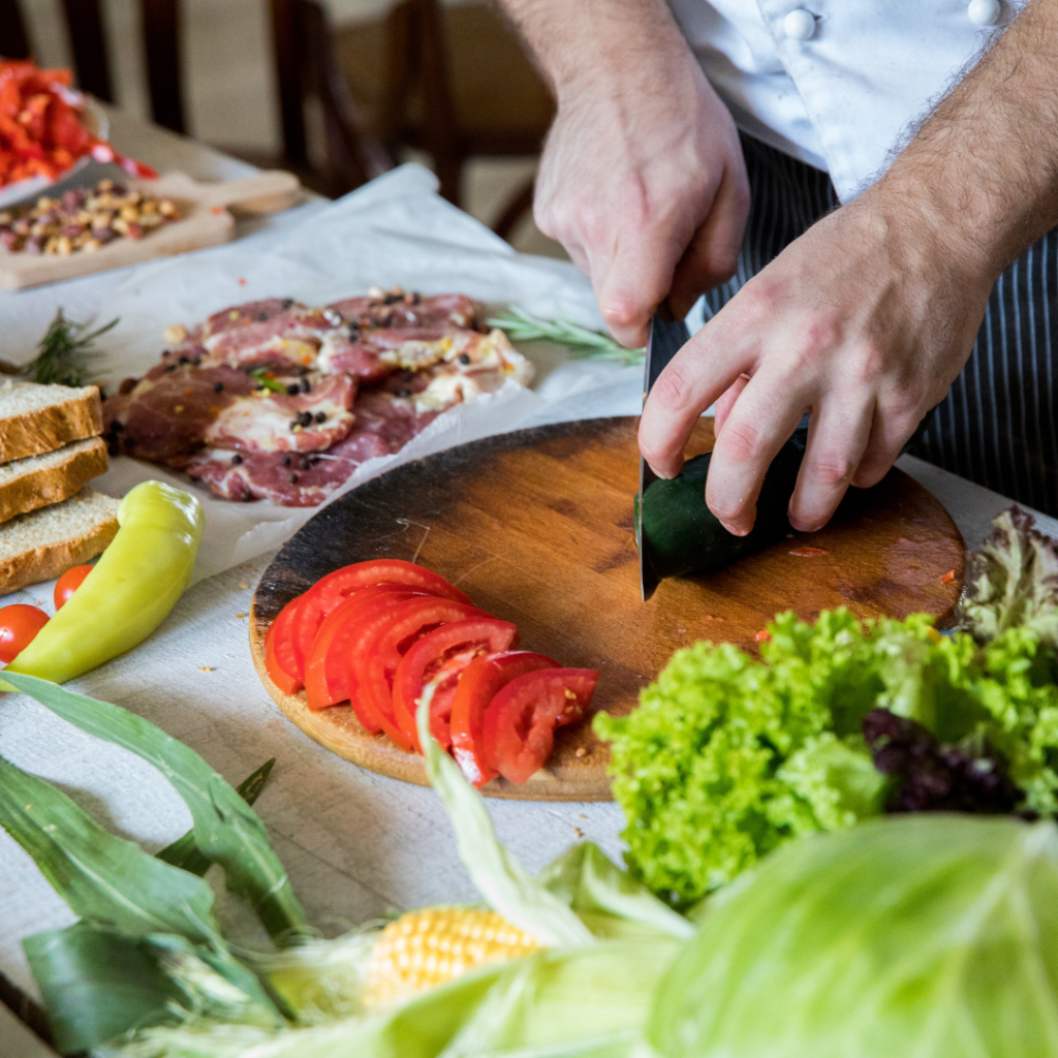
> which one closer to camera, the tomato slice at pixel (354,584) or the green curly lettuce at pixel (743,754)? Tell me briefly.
The green curly lettuce, I think.
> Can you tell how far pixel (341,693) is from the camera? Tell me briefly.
Around 0.773 m.
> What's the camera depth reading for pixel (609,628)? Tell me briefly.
About 0.837 m from the camera.
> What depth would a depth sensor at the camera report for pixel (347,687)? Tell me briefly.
About 0.772 m.
